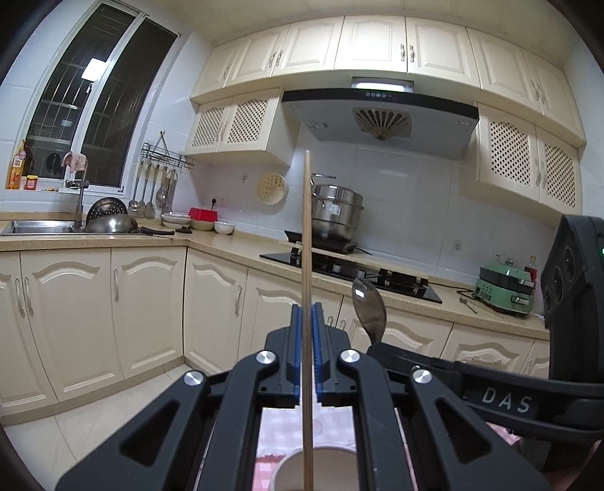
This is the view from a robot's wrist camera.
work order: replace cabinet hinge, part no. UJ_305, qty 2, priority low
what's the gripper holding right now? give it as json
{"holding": "a thin wooden stick, like a chopstick"}
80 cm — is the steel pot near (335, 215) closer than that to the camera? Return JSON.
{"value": false}
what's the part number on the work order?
UJ_305
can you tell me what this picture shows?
it's a wide-angle view of a kitchen with cream cabinets, a stove and a range hood, with a black gripper holding a thin wooden stick in front.
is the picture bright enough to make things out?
yes, the room is well lit and most things are easy to make out.
